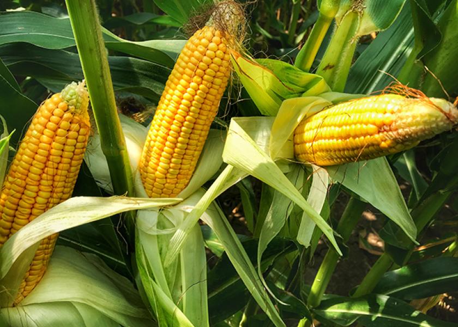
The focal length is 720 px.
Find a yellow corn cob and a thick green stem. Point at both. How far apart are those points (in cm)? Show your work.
Yellow corn cob: at (185, 113), depth ≈ 65.0 cm
Thick green stem: at (332, 254), depth ≈ 90.6 cm
Difference in the image plane ≈ 23.3 cm
Depth difference = 90.6 - 65.0 = 25.6 cm
Straight-line distance = √(difference in the image plane² + depth difference²) = √(23.3² + 25.6²) = 34.6 cm
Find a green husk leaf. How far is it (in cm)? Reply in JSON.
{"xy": [266, 171], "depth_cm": 59.9}
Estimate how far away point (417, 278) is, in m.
0.93
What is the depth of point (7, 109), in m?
0.68
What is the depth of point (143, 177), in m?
0.70
